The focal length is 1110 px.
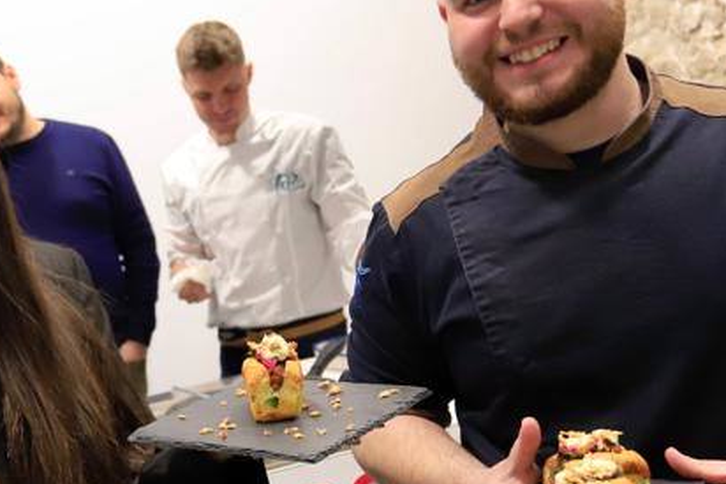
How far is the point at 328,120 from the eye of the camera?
17.5 ft

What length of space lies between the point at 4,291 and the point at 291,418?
0.41m

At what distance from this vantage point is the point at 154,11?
497cm

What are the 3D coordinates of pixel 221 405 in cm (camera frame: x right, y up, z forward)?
(-20, -23, 156)

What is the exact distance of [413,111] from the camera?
5.50m

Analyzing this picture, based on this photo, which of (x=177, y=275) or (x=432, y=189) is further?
(x=177, y=275)

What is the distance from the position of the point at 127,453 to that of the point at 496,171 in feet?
2.09

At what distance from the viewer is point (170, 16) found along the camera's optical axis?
4.99 m

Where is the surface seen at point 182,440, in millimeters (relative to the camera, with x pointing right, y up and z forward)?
(-215, -238, 1305)

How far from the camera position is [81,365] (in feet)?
4.81

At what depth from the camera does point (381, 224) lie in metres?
1.65

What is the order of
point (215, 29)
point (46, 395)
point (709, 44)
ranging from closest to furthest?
1. point (46, 395)
2. point (215, 29)
3. point (709, 44)

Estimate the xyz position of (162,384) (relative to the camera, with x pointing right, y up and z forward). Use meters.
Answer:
(-0.94, -0.68, 5.16)

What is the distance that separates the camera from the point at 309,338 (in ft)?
13.2

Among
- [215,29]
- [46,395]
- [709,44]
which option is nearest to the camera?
[46,395]

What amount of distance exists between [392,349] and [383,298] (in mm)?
75

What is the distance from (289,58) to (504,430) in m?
3.91

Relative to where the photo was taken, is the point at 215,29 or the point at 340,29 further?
the point at 340,29

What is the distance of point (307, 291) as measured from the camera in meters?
4.10

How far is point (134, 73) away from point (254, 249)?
1326mm

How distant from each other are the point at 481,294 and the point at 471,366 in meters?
0.10

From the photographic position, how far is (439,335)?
1.58 m
